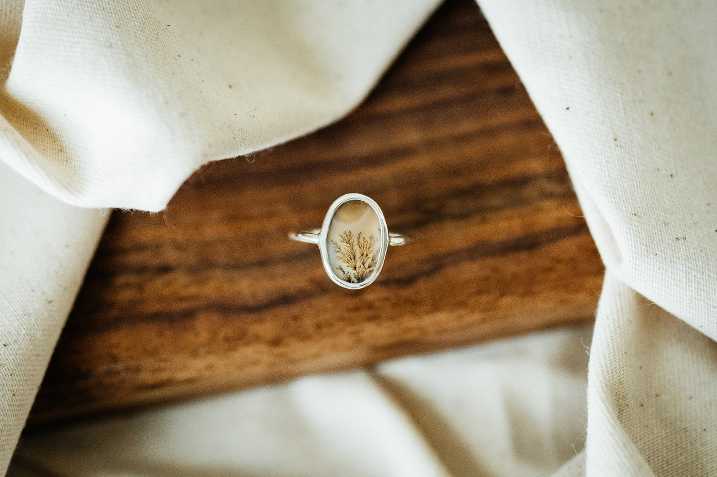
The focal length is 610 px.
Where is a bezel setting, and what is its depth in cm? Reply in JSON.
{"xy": [325, 240], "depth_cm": 10.0}
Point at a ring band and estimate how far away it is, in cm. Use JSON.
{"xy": [316, 233], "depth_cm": 10.3}
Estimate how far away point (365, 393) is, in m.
0.116
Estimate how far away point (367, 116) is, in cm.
11.3
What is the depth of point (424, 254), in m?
0.110
